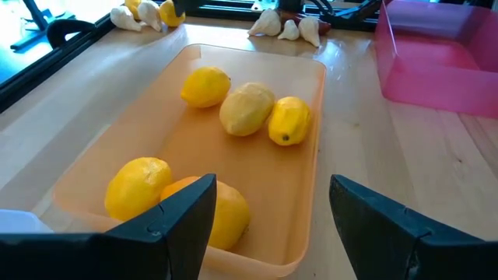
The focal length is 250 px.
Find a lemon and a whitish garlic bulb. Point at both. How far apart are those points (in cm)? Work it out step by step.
Lemon: pixel (137, 183), depth ≈ 20.1 cm
Whitish garlic bulb: pixel (267, 26), depth ≈ 49.2 cm
Gap in the image plane ≈ 28.9 cm
Depth gap = 49.2 - 20.1 = 29.1 cm
Total distance = √(gap in the image plane² + depth gap²) = √(28.9² + 29.1²) = 41.0 cm
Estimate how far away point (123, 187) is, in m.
0.200
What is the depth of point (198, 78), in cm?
32.2
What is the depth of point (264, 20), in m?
0.491
